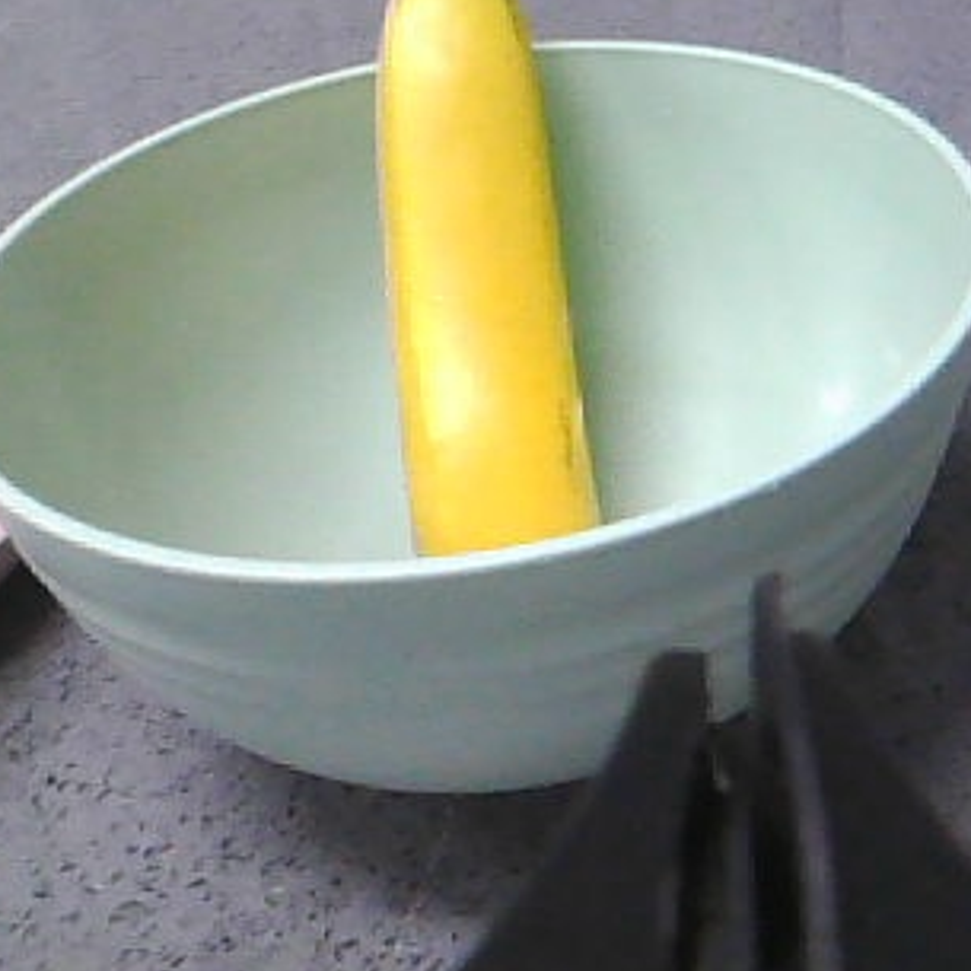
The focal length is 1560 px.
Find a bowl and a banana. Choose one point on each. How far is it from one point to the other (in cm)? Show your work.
Bowl: at (167, 402), depth ~ 34.7 cm
Banana: at (501, 469), depth ~ 31.9 cm
Difference across the image ~ 7.8 cm
Depth difference = 34.7 - 31.9 = 2.8 cm
Distance = sqrt(difference across the image**2 + depth difference**2) = sqrt(7.8**2 + 2.8**2) = 8.3 cm
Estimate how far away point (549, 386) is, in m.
0.332
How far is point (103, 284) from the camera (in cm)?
33.8
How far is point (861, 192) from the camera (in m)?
0.353
